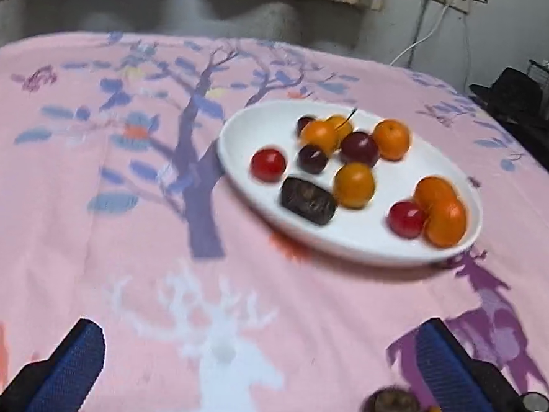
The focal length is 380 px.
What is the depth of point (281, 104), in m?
0.414
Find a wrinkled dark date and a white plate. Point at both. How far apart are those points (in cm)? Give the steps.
Wrinkled dark date: at (306, 199), depth ≈ 28.7 cm
White plate: at (368, 230), depth ≈ 30.8 cm
Difference in the image plane ≈ 6.0 cm
Depth difference = 30.8 - 28.7 = 2.1 cm
Total distance = √(difference in the image plane² + depth difference²) = √(6.0² + 2.1²) = 6.4 cm
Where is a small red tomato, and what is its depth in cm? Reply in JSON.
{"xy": [406, 219], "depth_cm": 29.3}
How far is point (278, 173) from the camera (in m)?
0.327
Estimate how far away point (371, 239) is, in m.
0.301
